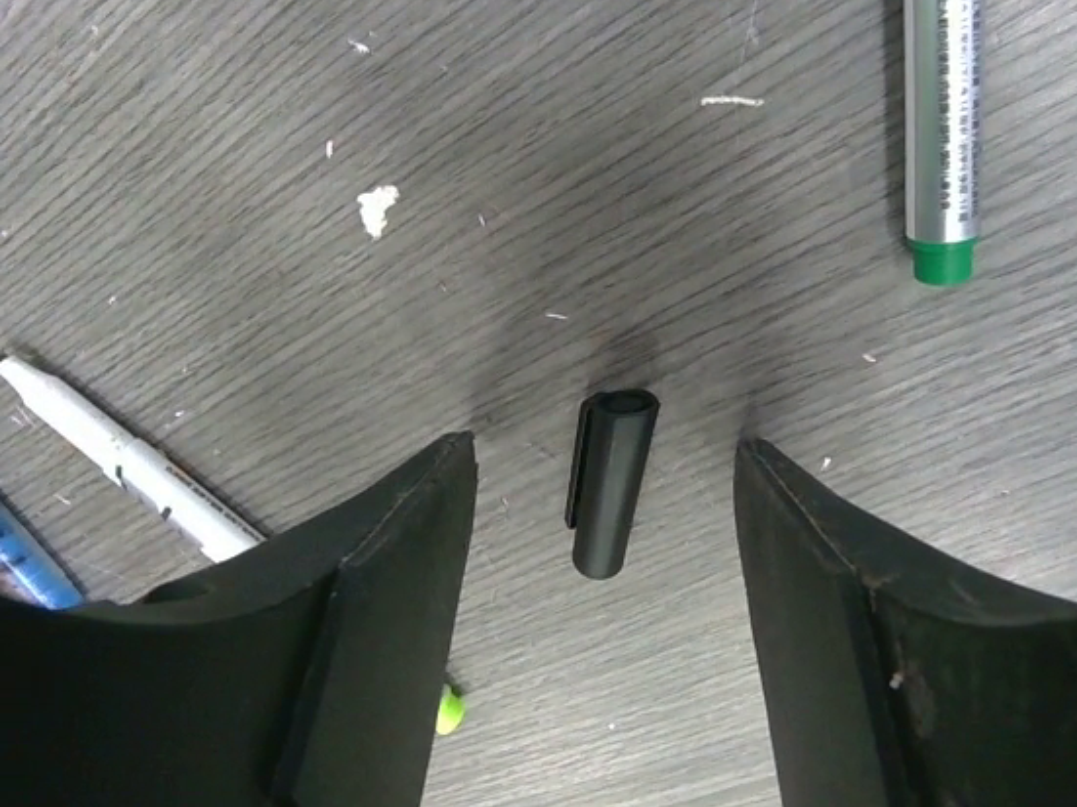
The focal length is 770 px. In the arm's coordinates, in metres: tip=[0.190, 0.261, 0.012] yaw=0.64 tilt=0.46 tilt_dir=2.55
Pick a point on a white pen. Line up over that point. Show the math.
White pen: pixel (124, 456)
Going straight down, the gripper lands at: (603, 454)
Offset right in the picture ≈ -0.104 m
Offset up in the picture ≈ -0.009 m
Picture right, in the arm's axes = (cos(yaw), sin(yaw)) = (cos(0.64), sin(0.64)) = (0.802, 0.597)
Picture up, in the arm's axes = (-sin(yaw), cos(yaw)) = (-0.597, 0.802)
Move = offset right × picture right + offset up × picture up = -0.104 × (0.802, 0.597) + (-0.009) × (-0.597, 0.802) = (-0.078, -0.069) m
Target = tip + move = (0.190, 0.261) + (-0.078, -0.069) = (0.112, 0.192) m
Length of the move = √((-0.078)² + (-0.069)²) = 0.104 m
Already lined up (within 0.02 m)? 0.104 ≥ 0.02, so no
